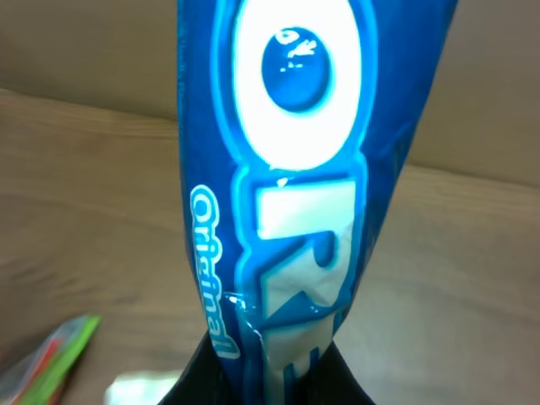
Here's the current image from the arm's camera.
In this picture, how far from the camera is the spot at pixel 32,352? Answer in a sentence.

The camera is separated from the spot at pixel 32,352 by 35.5 centimeters.

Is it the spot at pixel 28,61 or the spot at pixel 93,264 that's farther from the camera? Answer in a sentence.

Between the spot at pixel 28,61 and the spot at pixel 93,264, the more distant from the lens is the spot at pixel 28,61.

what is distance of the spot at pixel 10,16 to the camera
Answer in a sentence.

The range from the camera to the spot at pixel 10,16 is 47.9 centimeters.

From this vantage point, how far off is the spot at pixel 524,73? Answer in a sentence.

The camera depth at the spot at pixel 524,73 is 33.5 centimeters.

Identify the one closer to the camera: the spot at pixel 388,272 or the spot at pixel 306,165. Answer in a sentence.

Out of the spot at pixel 388,272 and the spot at pixel 306,165, closest to the camera is the spot at pixel 306,165.

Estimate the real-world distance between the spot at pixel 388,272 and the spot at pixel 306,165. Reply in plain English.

Straight-line distance, the spot at pixel 388,272 to the spot at pixel 306,165: 38.4 centimeters.

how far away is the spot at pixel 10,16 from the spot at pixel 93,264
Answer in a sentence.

The segment joining the spot at pixel 93,264 and the spot at pixel 10,16 has a length of 35.2 centimeters.

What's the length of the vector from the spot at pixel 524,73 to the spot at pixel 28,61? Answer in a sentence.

The 3D distance between the spot at pixel 524,73 and the spot at pixel 28,61 comes to 65.2 centimeters.

